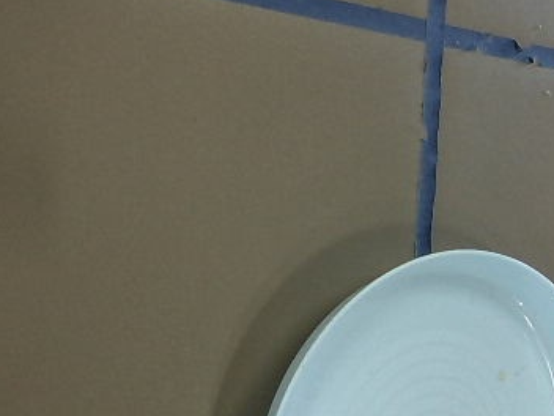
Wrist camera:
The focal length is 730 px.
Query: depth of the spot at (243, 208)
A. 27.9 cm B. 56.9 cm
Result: A
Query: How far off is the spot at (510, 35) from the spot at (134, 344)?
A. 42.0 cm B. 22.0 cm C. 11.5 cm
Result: B
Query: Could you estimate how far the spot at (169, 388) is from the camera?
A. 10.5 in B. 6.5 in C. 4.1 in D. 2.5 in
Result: A
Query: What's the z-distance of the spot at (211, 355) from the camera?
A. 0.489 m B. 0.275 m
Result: B
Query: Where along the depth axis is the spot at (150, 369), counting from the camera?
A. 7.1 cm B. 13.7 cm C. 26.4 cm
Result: C
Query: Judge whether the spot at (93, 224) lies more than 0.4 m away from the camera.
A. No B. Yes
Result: A
